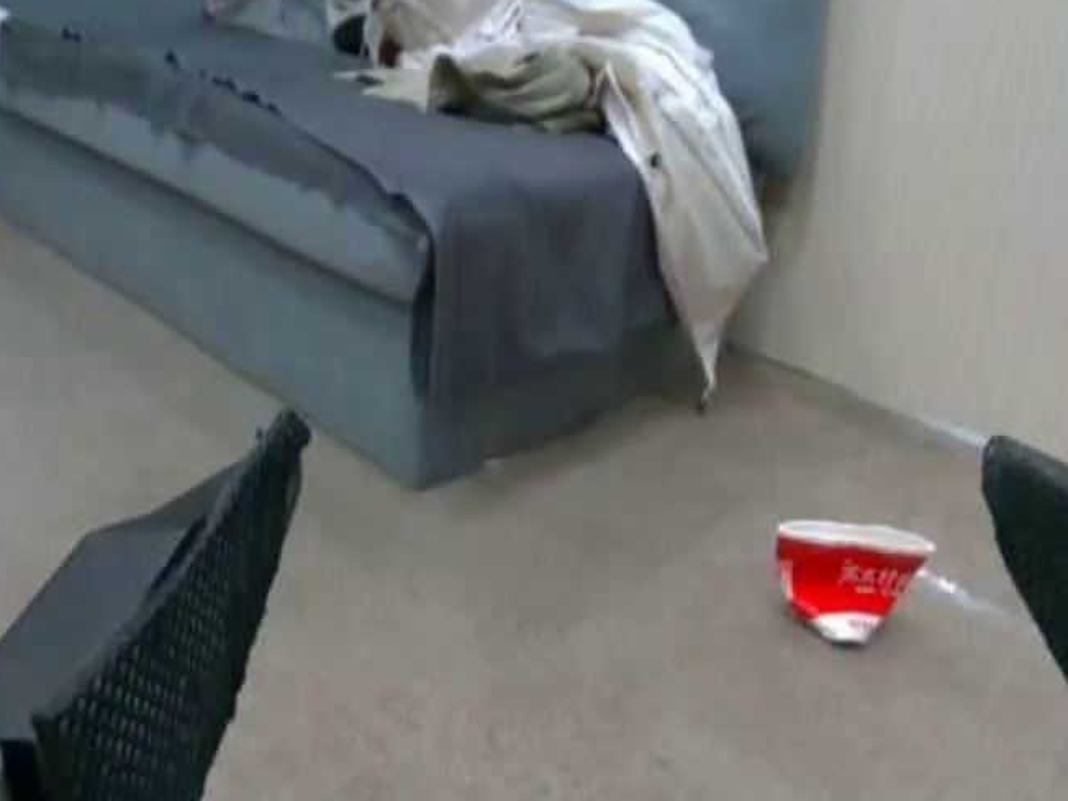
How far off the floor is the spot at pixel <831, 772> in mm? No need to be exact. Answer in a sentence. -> Measured up from the floor, the spot at pixel <831, 772> is at 0 mm.
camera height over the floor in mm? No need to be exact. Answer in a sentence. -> The lens's height over the floor is 400 mm.
